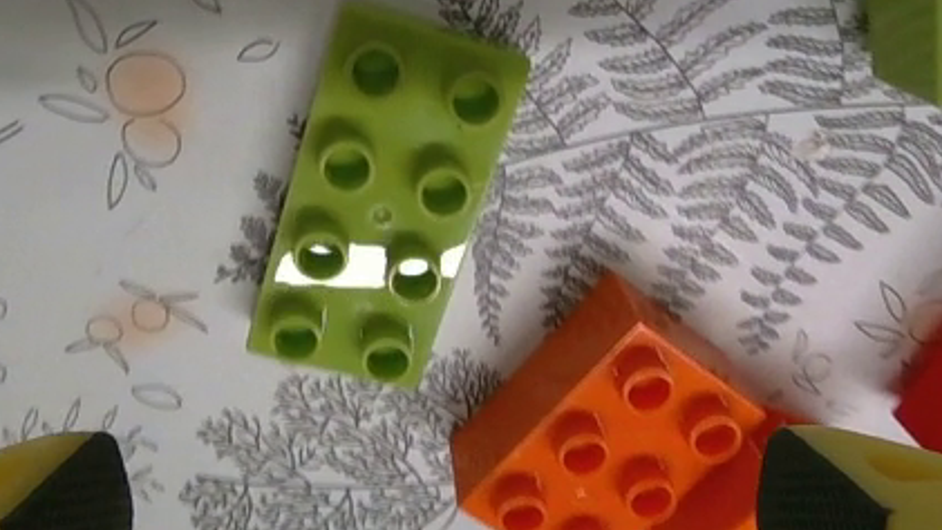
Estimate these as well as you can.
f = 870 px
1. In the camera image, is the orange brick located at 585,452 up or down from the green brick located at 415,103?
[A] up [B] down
B
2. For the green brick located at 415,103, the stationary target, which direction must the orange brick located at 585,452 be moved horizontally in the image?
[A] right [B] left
B
